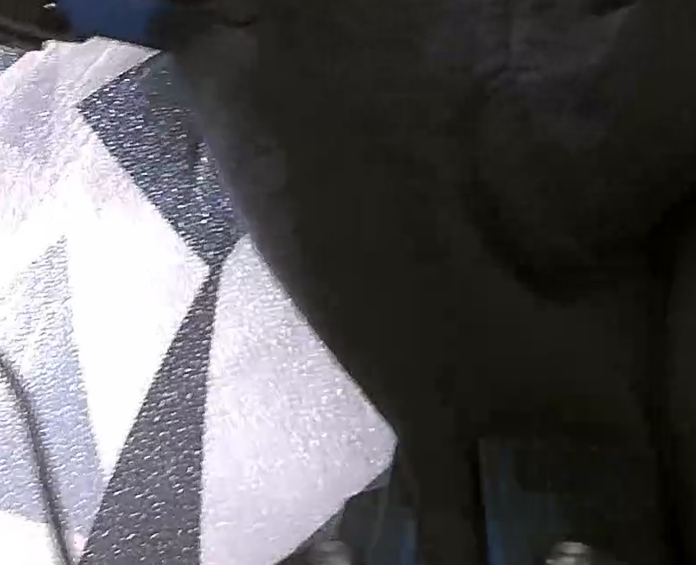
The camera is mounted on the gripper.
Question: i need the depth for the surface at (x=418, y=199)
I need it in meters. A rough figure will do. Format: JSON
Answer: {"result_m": 0.14}

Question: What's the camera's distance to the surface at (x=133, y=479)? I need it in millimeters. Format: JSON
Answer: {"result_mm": 131}

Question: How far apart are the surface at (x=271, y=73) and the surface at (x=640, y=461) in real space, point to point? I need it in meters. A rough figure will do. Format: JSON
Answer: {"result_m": 0.16}

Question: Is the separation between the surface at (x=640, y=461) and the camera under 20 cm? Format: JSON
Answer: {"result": true}

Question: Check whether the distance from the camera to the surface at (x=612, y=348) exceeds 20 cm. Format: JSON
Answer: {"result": false}

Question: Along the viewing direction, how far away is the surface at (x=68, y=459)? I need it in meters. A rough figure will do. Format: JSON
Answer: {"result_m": 0.14}

